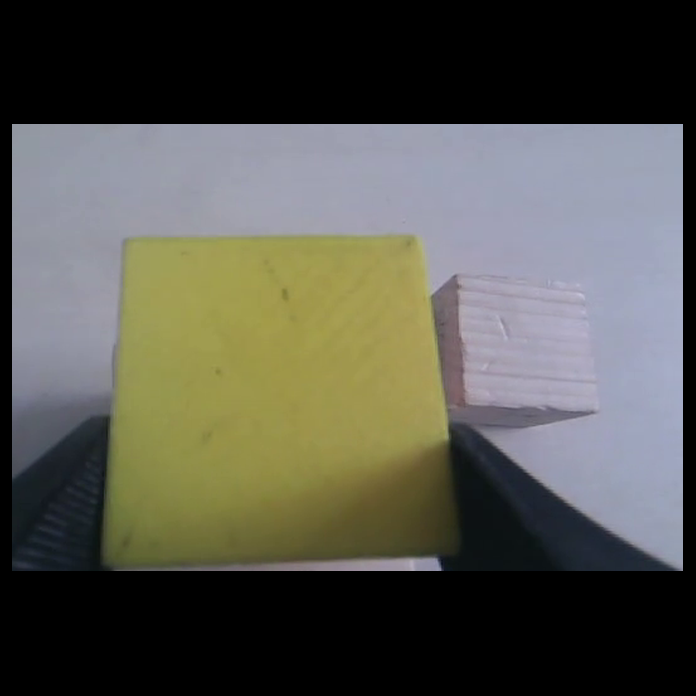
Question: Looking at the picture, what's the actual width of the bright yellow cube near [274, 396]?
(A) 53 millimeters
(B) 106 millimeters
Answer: (A)

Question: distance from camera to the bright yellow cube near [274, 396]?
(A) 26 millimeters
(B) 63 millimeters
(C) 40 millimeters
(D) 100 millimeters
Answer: (D)

